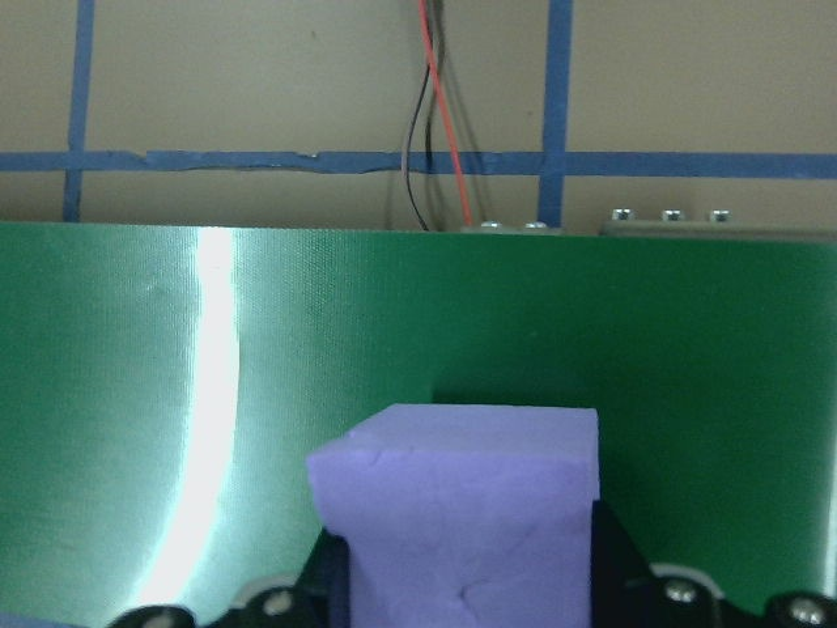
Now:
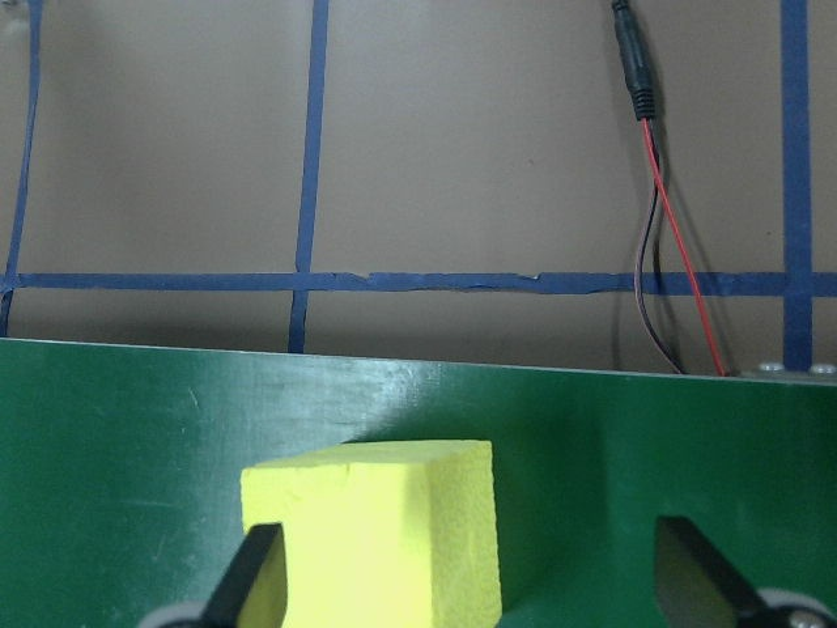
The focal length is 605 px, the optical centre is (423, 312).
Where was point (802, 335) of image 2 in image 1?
[552, 212]
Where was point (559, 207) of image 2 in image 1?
[338, 83]
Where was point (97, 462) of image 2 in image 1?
out of view
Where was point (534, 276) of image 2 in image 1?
[312, 155]
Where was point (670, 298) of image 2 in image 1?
[439, 177]
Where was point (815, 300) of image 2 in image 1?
[566, 178]
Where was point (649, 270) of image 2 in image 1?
[420, 149]
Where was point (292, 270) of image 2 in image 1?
[64, 148]
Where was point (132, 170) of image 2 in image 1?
out of view
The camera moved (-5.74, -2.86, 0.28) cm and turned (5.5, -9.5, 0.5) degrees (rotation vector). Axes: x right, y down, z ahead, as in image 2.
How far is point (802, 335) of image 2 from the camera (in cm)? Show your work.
Match in image 1: (552, 212)
Lens distortion: small
With the camera's turn undone = (552, 212) rotated by (-5.5, 9.5, -0.5) degrees = (659, 266)
Disparity in x = 659 − 802 = -143 px
Pixels from centre = 659 − 423 = 236 px
Depth = (focal length × move right − pixels from centre × move ahead) ÷ disparity = (605 × (-5.74) − 236 × 0.28) ÷ (-143) = (-3472.7 − 66.08) ÷ (-143) = -3538.78 ÷ (-143) = 24.7 cm
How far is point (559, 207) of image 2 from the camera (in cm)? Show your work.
Match in image 1: (338, 83)
Lens distortion: small
With the camera's turn undone = (338, 83) rotated by (-5.5, 9.5, -0.5) degrees = (438, 149)
Disparity in x = 438 − 559 = -121 px
Pixels from centre = 438 − 423 = 15 px
Depth = (focal length × move right − pixels from centre × move ahead) ÷ disparity = (605 × (-5.74) − 15 × 0.28) ÷ (-121) = (-3472.7 − 4.2) ÷ (-121) = -3476.9 ÷ (-121) = 28.7 cm
